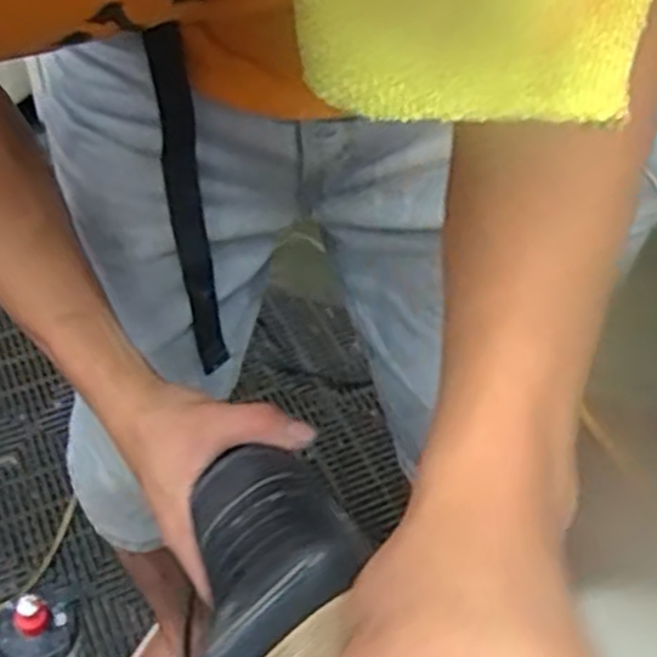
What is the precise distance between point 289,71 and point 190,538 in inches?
11.14

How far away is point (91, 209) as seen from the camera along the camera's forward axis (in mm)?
600

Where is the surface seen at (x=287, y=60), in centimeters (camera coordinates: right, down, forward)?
(-2.5, -16.2, 53.2)

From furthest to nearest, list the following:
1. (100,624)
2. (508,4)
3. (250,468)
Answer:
1. (100,624)
2. (250,468)
3. (508,4)

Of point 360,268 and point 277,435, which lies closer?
point 277,435

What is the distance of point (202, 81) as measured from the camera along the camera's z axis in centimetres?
52.4

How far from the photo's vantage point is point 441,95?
205mm

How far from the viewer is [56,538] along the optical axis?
117.9 cm

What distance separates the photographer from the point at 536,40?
20.6 centimetres

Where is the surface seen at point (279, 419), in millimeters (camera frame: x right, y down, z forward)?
(-25, 47, 452)

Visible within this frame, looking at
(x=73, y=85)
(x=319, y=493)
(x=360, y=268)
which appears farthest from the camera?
(x=360, y=268)

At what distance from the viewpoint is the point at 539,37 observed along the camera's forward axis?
206 mm

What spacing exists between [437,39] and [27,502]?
1156 mm

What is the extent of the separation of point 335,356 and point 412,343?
78.6cm

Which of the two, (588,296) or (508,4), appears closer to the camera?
(508,4)

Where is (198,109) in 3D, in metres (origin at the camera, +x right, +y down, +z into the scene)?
(-0.079, -0.132, 0.532)

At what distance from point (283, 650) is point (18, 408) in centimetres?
114.4

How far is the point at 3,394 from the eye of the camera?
4.366 ft

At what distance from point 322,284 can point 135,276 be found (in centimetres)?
89.1

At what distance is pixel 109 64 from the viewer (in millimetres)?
564

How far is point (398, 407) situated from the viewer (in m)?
0.731

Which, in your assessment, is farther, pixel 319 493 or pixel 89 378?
pixel 89 378

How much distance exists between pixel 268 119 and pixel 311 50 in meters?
0.353
